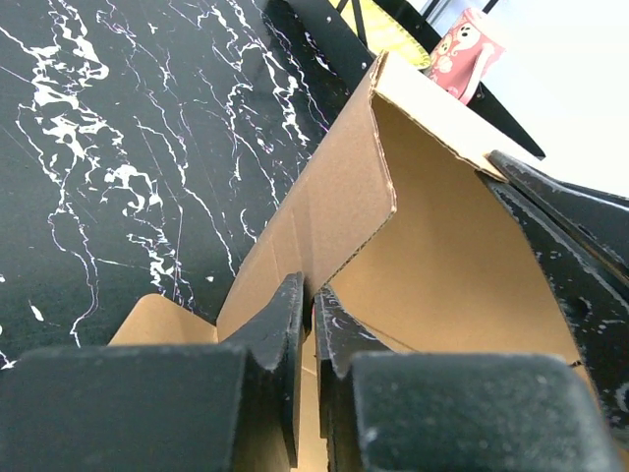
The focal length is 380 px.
Checking: how far is pixel column 285, row 267 from my camera right now, in centimeters? No need to be exact. about 16 cm
How far from pixel column 584, row 306 is pixel column 4, row 247, in centimeters? No need to be exact. about 28 cm
does the camera sit more than 40 cm from pixel column 391, row 79 no
How far is pixel column 4, row 247 from where the picture was taken, in centimeters? No need to be exact. about 22 cm
Pixel column 584, row 306 — depth, in centimeters? No need to be exact. about 11 cm
Give me the direct distance from pixel column 182, row 75 to pixel column 66, row 202. (in centimeters) No need to be exact. about 18 cm
Estimate the camera's range to pixel column 66, row 202. (in centimeters) No need to be exact. about 25 cm
is pixel column 122, row 79 closer than 20 cm to the camera no
